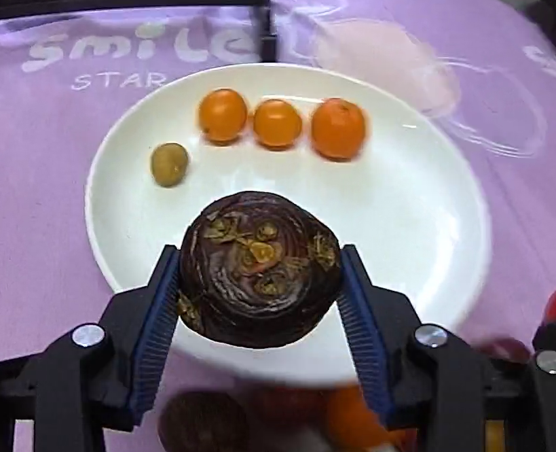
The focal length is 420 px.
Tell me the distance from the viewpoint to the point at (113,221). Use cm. 23 cm
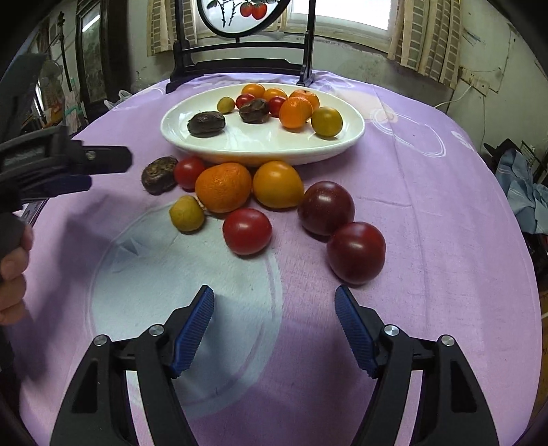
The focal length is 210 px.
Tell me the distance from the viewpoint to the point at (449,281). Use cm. 13 cm
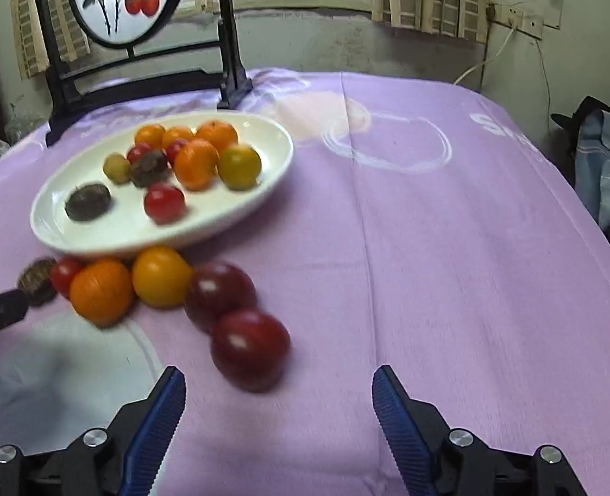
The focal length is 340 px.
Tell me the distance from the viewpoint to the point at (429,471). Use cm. 6 cm
